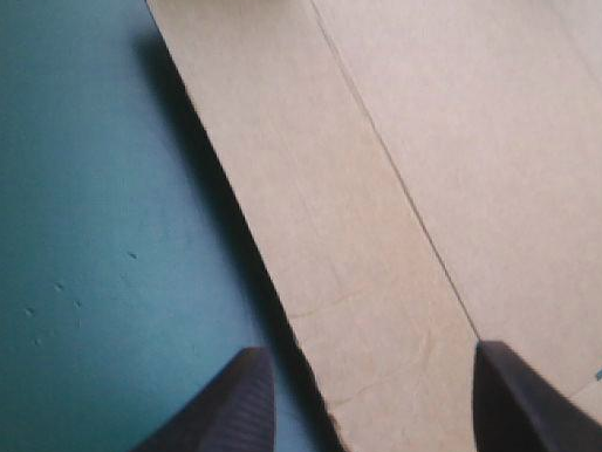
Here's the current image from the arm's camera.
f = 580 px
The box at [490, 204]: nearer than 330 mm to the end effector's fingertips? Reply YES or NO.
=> YES
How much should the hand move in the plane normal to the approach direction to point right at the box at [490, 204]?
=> 69 mm right, 29 mm down
